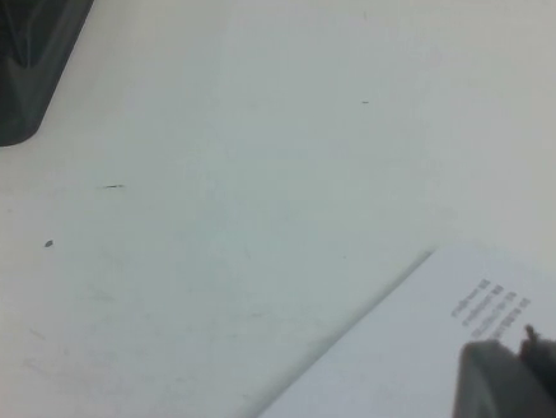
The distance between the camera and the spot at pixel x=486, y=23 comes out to 488 millimetres.
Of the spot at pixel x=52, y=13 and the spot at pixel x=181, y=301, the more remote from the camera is the spot at pixel x=52, y=13.
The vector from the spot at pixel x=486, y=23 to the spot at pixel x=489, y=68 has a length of 55 millimetres.
